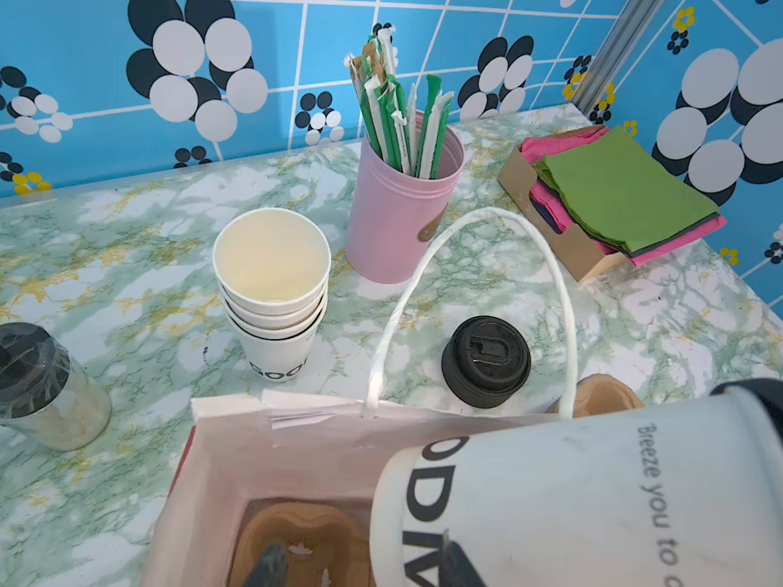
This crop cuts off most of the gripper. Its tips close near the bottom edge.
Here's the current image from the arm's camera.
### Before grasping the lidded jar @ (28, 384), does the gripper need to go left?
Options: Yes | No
Yes

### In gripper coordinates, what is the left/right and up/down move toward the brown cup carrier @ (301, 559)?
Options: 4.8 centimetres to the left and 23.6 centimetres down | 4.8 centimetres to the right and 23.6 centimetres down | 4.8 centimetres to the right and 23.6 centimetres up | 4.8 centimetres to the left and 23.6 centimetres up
4.8 centimetres to the left and 23.6 centimetres down

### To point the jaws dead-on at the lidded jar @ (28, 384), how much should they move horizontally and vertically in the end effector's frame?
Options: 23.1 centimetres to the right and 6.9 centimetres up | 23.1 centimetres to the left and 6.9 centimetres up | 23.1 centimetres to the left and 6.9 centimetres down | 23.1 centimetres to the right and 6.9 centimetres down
23.1 centimetres to the left and 6.9 centimetres down

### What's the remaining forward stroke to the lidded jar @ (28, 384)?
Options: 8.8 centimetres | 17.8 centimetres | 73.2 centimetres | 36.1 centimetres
17.8 centimetres

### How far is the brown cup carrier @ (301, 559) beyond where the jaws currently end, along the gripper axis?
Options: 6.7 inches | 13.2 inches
6.7 inches

